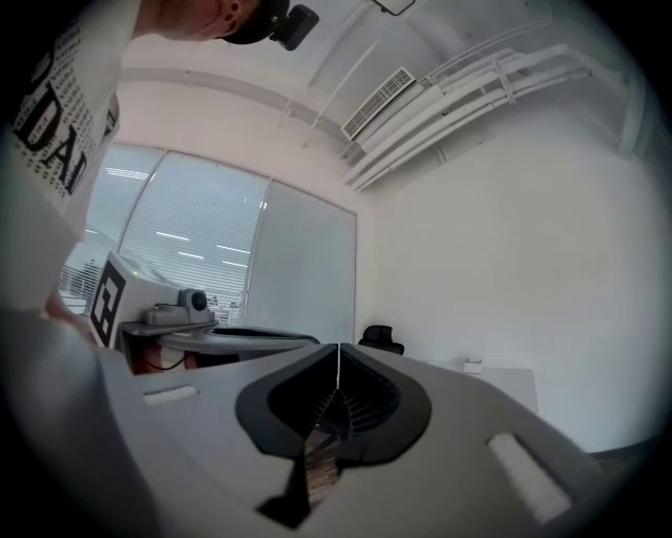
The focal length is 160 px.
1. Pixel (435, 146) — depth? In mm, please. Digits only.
1504
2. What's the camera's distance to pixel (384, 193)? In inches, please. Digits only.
86.0
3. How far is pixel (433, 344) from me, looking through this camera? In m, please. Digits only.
1.307
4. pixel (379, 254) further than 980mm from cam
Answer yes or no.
Yes
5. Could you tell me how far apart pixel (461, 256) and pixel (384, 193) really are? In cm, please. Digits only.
143.9
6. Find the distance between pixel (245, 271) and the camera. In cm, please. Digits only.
125.8
